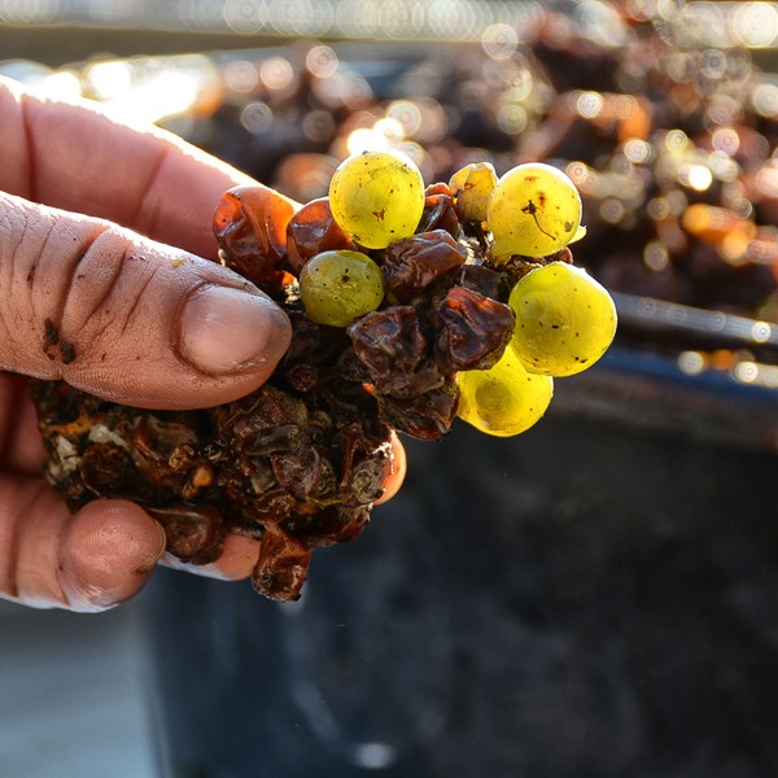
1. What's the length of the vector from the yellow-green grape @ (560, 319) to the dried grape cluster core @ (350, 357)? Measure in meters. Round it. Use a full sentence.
The actual distance between the yellow-green grape @ (560, 319) and the dried grape cluster core @ (350, 357) is close to 0.04 meters.
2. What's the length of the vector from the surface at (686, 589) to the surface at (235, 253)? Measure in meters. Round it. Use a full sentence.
The actual distance between the surface at (686, 589) and the surface at (235, 253) is close to 0.10 meters.
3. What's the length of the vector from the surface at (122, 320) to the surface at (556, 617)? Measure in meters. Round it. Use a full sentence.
The actual distance between the surface at (122, 320) and the surface at (556, 617) is close to 0.10 meters.
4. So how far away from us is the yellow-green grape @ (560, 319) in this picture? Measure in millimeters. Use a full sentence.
Relative to the camera, the yellow-green grape @ (560, 319) sits at a depth of 226 millimeters.
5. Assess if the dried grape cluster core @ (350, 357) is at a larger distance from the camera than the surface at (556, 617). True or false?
False
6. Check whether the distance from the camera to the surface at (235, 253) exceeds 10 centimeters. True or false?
True
